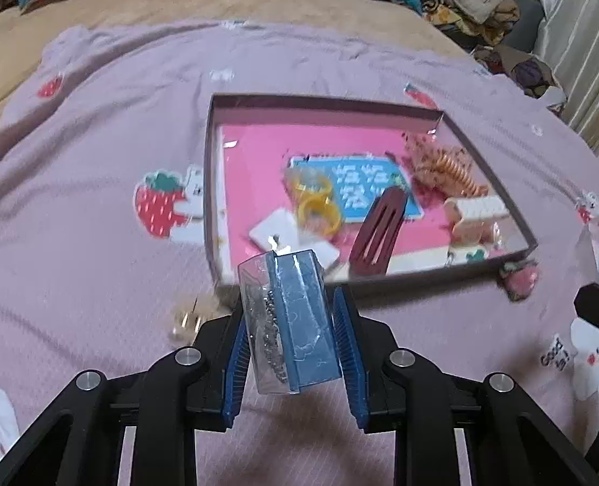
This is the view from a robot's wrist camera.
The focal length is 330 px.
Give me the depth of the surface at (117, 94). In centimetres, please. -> Estimated at 33.0 cm.
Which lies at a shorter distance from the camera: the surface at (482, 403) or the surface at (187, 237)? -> That would be the surface at (482, 403).
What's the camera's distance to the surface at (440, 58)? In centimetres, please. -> About 62.9 cm.
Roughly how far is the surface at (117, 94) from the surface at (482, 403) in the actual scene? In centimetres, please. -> ~43.3 cm
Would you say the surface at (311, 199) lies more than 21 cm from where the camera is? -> yep
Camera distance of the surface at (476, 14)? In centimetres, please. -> I'd say 123.6 cm.
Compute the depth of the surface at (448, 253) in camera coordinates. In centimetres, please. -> The camera is 29.0 cm from the surface at (448, 253).
